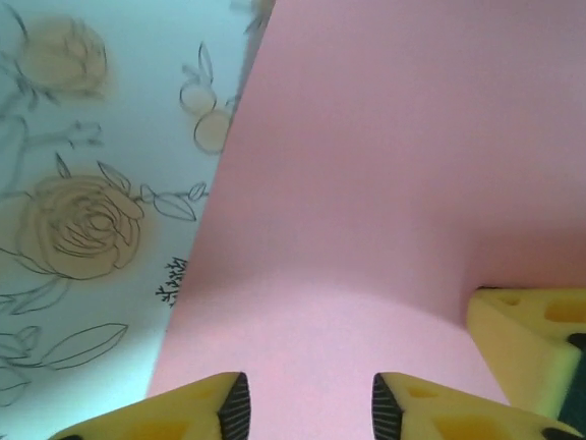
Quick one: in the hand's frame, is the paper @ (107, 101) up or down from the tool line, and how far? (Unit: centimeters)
Up by 6.1 centimeters
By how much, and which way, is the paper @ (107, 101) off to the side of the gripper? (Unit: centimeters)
Left by 5.1 centimeters
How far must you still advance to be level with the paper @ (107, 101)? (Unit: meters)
0.035 meters
